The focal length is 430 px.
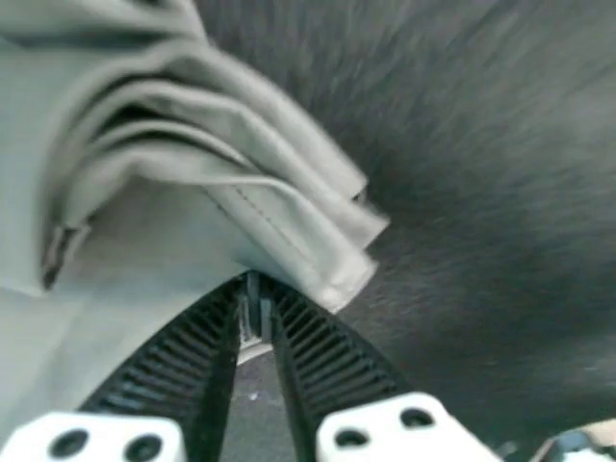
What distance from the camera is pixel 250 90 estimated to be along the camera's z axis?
0.366 feet

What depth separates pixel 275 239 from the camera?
0.131 metres

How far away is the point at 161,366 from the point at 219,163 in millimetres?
53

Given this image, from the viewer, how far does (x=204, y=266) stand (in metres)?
0.140

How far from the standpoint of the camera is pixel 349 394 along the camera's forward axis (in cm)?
8.8

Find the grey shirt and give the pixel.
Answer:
(163, 143)

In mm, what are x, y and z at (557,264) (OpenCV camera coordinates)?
(80, 10, 139)

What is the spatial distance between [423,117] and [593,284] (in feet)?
0.258

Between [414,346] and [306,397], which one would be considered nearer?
[306,397]

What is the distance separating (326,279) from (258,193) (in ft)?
0.116

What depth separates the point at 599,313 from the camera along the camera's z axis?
0.475ft

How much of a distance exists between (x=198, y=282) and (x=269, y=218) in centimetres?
3.5

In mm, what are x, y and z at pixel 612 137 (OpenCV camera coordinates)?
(88, -27, 125)

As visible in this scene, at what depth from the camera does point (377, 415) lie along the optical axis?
0.080m

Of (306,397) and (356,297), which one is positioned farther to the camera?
(356,297)

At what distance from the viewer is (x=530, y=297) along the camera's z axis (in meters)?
0.144

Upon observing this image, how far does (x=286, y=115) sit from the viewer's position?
0.117 meters
